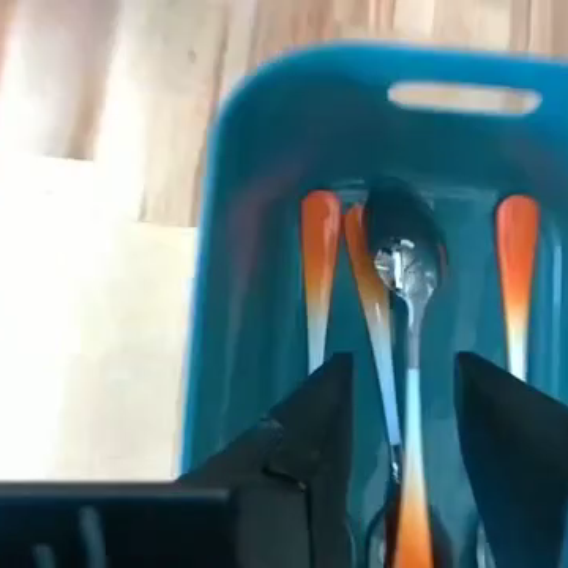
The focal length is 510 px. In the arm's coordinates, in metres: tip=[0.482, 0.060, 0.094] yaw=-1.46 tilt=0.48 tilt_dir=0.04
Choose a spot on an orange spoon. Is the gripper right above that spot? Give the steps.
Orange spoon: pixel (321, 205)
Where the gripper would land: (381, 367)
Error right in the picture ≈ -0.023 m
Error up in the picture ≈ 0.061 m
Picture right, in the arm's axes = (cos(yaw), sin(yaw)) = (cos(-1.46), sin(-1.46)) = (0.111, -0.994)
Picture up, in the arm's axes = (-sin(yaw), cos(yaw)) = (0.994, 0.111)
Move = error right · picture right + error up · picture up = -0.023 · (0.111, -0.994) + 0.061 · (0.994, 0.111) = (0.058, 0.030) m
New position = tip + move = (0.482, 0.060) + (0.058, 0.030) = (0.540, 0.090) m
Length of the move = √(0.058² + 0.030²) = 0.065 m
Lined up (within 0.02 m)? 0.065 ≥ 0.02, so no
